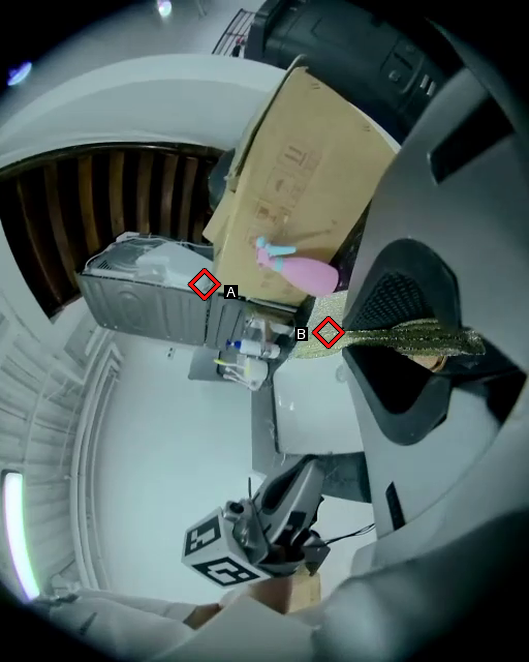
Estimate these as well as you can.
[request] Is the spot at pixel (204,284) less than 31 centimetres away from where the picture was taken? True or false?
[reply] false
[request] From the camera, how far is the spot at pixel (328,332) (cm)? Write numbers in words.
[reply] ten centimetres
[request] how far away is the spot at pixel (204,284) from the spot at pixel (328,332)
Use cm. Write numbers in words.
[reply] eighty centimetres
